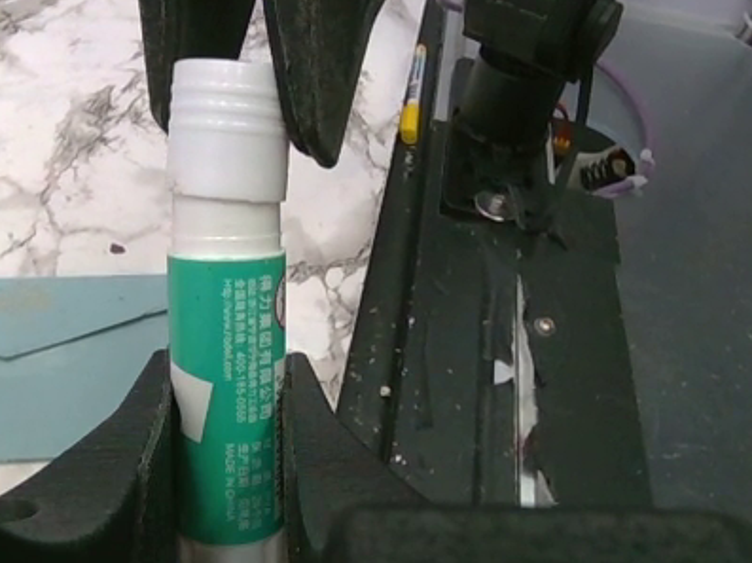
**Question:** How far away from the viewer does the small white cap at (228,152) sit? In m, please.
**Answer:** 0.112 m.

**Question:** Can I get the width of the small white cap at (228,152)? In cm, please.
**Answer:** 1.8 cm.

